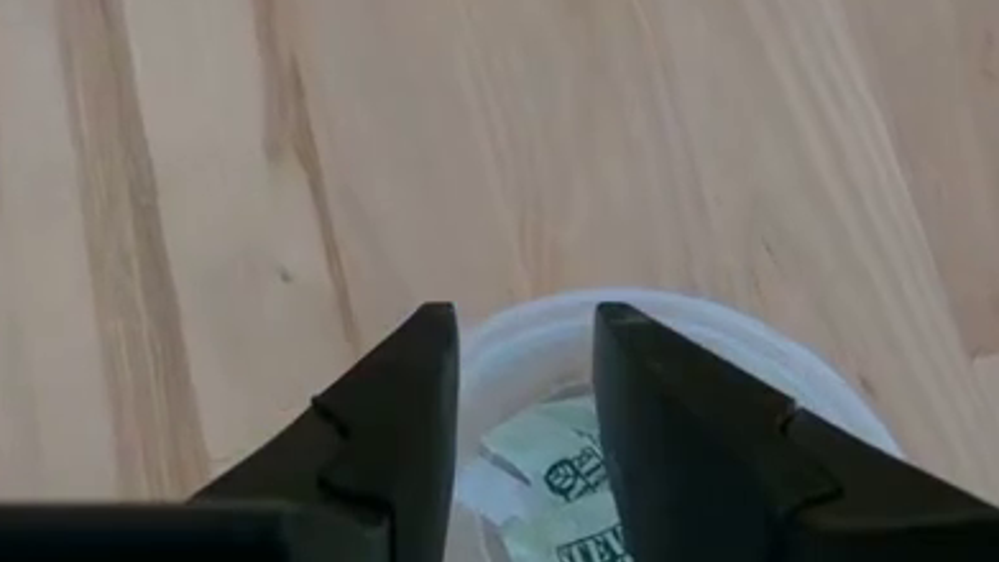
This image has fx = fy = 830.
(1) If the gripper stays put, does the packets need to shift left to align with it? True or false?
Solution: true
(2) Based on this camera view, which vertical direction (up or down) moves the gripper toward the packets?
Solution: down
